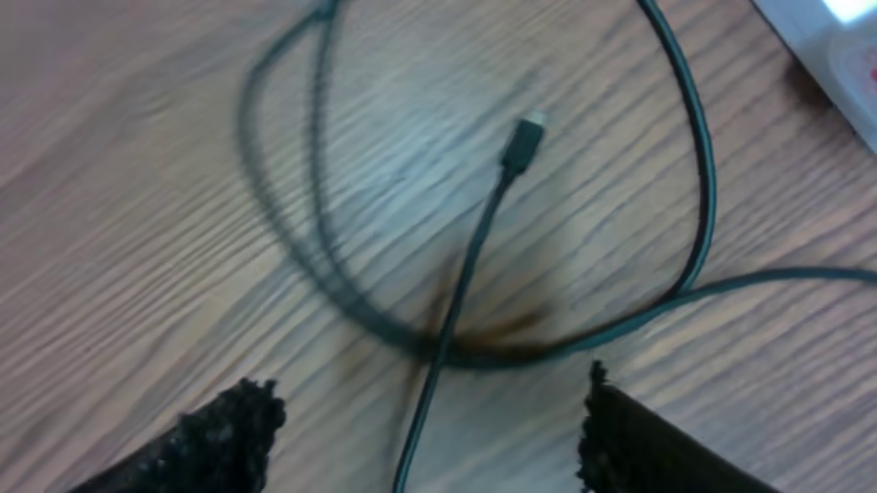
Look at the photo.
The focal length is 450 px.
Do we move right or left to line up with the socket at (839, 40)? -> right
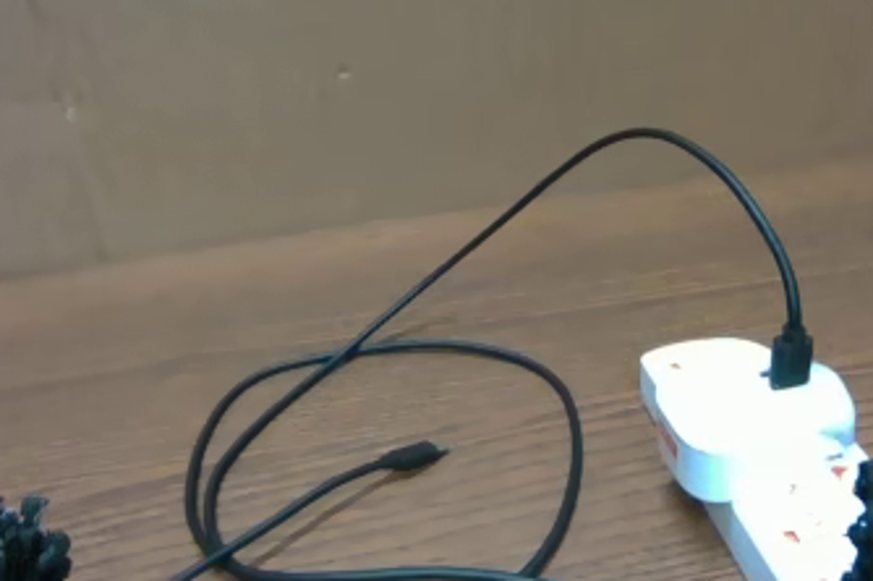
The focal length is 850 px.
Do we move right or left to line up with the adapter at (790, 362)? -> right
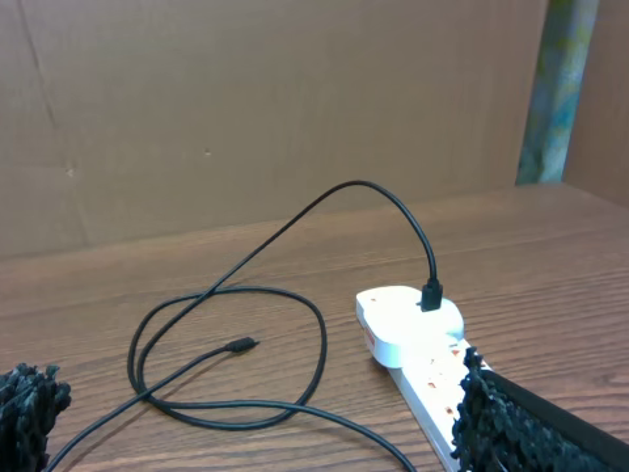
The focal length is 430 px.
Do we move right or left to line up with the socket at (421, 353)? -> right
